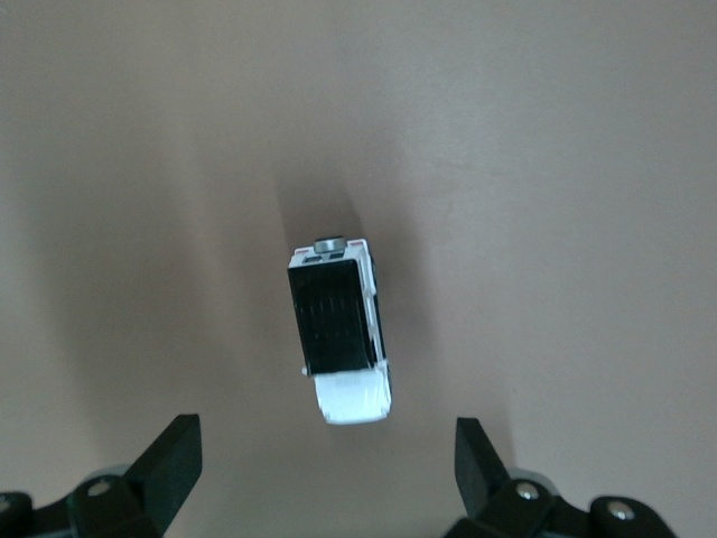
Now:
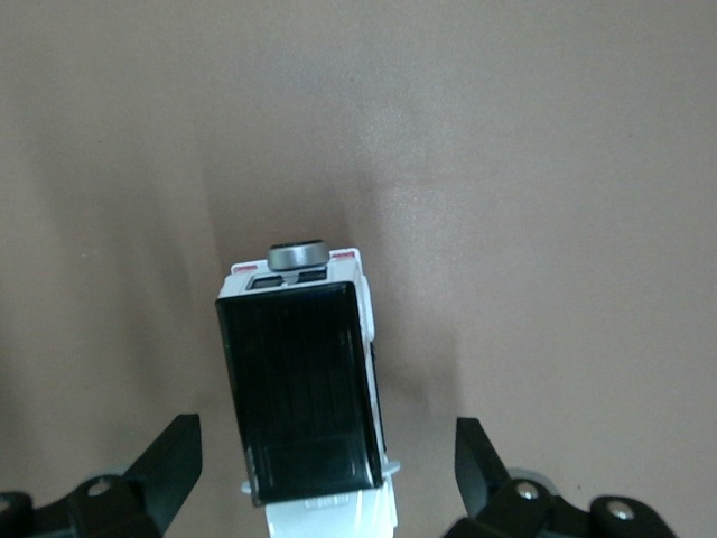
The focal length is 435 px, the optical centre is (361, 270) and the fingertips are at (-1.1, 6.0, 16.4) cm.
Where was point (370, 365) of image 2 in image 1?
[372, 306]
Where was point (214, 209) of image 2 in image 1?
[285, 214]
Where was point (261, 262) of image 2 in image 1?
[310, 248]
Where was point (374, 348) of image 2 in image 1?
[377, 297]
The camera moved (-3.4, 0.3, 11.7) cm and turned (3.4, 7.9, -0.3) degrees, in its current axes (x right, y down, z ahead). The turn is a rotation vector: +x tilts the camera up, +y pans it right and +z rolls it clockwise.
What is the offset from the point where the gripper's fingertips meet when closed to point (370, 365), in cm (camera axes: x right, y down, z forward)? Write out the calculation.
Same point in image 1: (372, 306)
Lens distortion: small
With the camera's turn undone = (372, 306) rotated by (-3.4, -7.9, 0.3) degrees = (311, 332)
Disparity in x = 311 - 370 = -59 px
Pixels from centre = 311 - 361 = -50 px
Depth = (focal length × move right - pixels from centre × move ahead) / disparity = (435 × (-3.4) - (-50) × 11.7) / (-59) = (-1479 - (-585)) / (-59) = -894 / (-59) = 15.2 cm
Right of the camera = (x - centre x) × depth / focal length = (370 - 361) × 15.2 / 435 = 0.3 cm
Down from the camera = (y - centre y) × depth / focal length = (365 - 270) × 15.2 / 435 = 3.3 cm
From the fingertips = (right, down, depth) - fingertips = (0.3, 3.3, 15.2) - (-1.1, 6.0, 16.4) = (1.4, -2.7, -1.2) cm
Would closing now pinch that exact spot? no
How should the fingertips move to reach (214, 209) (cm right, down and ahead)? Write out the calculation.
Same point in image 1: (285, 214)
Lens distortion: small
With the camera's turn undone = (285, 214) rotated by (-3.4, -7.9, 0.3) degrees = (222, 238)
Disparity in y = 238 - 209 = 29 px
Pixels from centre = 238 - 270 = -32 px
Depth = (focal length × move down - pixels from centre × move ahead) / disparity = (435 × 0.3 - (-32) × 11.7) / 29 = (130.5 - (-374.4)) / 29 = 504.9 / 29 = 17.4 cm
Right of the camera = (x - centre x) × depth / focal length = (214 - 361) × 17.4 / 435 = -5.9 cm
Down from the camera = (y - centre y) × depth / focal length = (209 - 270) × 17.4 / 435 = -2.4 cm
From the fingertips = (right, down, depth) - fingertips = (-5.9, -2.4, 17.4) - (-1.1, 6.0, 16.4) = (-4.8, -8.4, 1.0) cm
Would closing now pinch that exact spot? no
